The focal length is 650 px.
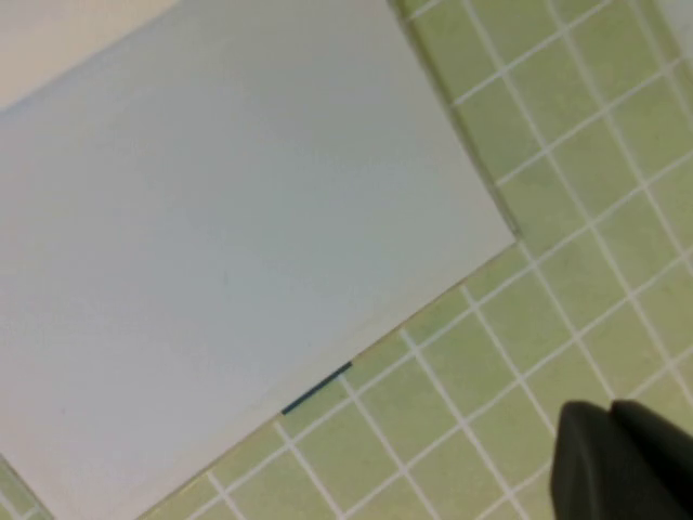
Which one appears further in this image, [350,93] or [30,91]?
[350,93]

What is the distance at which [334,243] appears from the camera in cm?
33.2

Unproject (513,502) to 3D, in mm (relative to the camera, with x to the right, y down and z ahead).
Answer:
(95, 123, 360)

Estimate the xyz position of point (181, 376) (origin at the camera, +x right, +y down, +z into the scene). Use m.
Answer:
(-0.078, 0.048, 0.318)

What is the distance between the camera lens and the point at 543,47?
1.156 feet

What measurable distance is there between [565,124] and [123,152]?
0.759 feet

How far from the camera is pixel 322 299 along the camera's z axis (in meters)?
0.332

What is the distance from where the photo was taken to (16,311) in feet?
0.985

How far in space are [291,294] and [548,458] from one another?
0.564 ft

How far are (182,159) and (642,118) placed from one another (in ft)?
0.829

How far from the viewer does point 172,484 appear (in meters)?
0.318

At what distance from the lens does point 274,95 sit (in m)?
0.318

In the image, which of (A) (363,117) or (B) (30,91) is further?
(A) (363,117)

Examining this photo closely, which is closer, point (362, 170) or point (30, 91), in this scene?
point (30, 91)

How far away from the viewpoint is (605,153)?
0.364 meters

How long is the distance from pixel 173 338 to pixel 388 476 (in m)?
0.133

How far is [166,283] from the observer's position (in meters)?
0.314

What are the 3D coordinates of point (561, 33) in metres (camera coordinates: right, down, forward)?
(0.119, -0.132, 0.354)

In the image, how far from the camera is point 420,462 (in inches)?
13.70

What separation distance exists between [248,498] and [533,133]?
0.243 metres

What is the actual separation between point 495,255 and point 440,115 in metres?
0.080
